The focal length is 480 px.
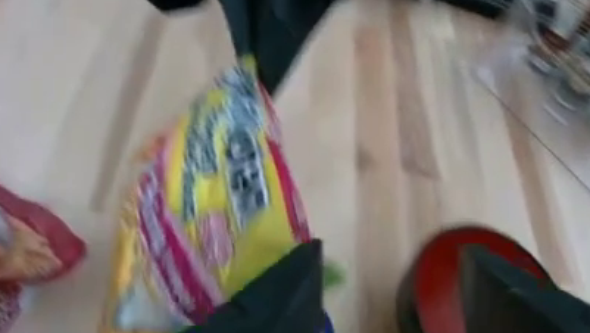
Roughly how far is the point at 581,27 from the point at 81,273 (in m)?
0.560

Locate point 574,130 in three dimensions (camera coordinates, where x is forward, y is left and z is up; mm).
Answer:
(526, -327, 43)

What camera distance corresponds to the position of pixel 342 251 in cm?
35.6

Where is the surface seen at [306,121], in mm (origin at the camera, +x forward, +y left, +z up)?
(421, -11, 39)

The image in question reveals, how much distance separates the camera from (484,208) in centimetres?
42.0

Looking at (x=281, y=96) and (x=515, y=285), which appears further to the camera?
(x=281, y=96)

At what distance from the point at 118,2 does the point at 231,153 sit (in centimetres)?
33.4

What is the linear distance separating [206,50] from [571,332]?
411 millimetres

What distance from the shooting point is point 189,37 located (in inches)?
17.25

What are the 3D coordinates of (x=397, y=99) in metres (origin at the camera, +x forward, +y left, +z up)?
(0.471, -0.103, 0.067)

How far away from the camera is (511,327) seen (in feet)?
0.243

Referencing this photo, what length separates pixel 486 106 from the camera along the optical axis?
1.656ft

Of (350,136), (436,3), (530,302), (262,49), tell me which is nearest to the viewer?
(530,302)

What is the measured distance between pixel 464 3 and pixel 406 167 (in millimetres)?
304

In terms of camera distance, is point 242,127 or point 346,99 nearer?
point 242,127

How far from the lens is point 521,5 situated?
56.7 centimetres

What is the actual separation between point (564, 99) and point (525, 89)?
5.0 cm

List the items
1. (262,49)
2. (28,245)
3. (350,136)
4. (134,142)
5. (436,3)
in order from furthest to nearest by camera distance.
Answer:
(436,3) > (350,136) > (134,142) > (28,245) > (262,49)

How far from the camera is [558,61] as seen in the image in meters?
0.551

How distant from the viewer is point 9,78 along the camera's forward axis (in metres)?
0.365

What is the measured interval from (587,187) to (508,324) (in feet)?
1.597

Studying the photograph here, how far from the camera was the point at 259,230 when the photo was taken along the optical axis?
0.490ft

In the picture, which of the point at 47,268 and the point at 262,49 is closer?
the point at 262,49
